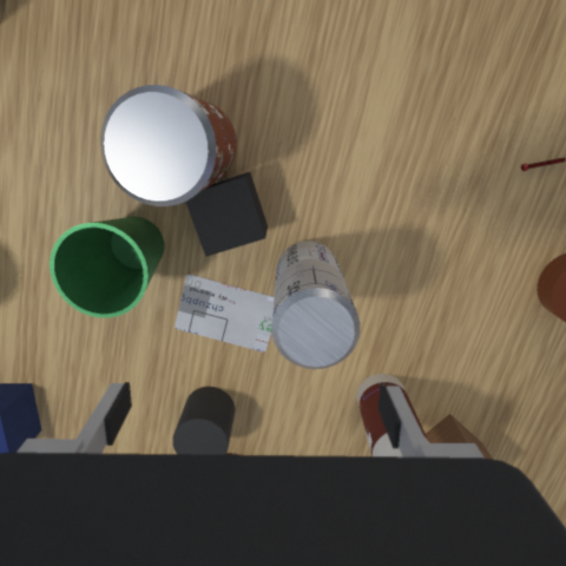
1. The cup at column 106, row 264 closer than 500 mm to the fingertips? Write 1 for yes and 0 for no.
1
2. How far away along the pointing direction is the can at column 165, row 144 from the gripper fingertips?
13.4 cm.
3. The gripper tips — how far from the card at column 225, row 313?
It's 26.6 cm.
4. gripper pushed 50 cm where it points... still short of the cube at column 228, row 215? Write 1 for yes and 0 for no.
0
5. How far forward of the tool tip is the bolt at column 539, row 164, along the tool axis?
Something like 24.2 cm.
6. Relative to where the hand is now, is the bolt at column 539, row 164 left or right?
I'm going with right.
